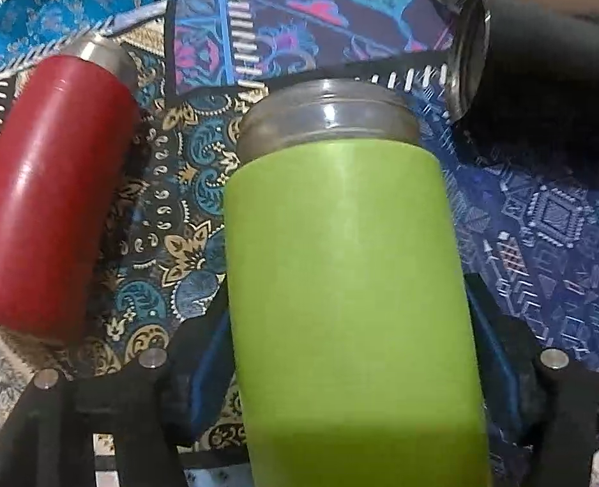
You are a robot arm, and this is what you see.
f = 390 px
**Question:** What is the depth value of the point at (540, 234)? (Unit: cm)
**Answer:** The point at (540, 234) sits about 15.2 cm away.

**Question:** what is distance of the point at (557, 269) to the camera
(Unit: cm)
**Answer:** Maybe 14.7 cm.

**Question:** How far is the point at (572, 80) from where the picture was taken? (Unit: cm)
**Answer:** 12.0 cm from the camera.

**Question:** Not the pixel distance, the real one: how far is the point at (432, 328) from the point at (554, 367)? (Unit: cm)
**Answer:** Just about 3.0 cm.

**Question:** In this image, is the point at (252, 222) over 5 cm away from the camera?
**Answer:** yes

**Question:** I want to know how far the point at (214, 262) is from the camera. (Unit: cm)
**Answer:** Close to 15.8 cm.

